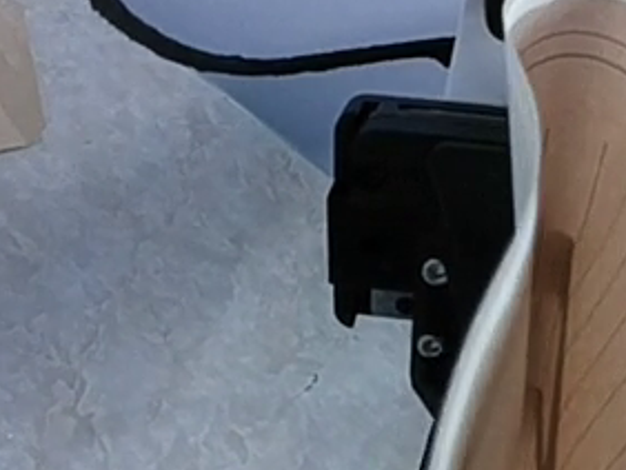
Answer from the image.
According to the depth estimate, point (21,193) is 50.4 cm from the camera.
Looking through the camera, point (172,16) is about 79.4 cm away.
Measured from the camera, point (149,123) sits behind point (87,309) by 17.0 cm.
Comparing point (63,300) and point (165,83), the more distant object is point (165,83).
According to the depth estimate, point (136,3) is 80.0 cm from the camera.
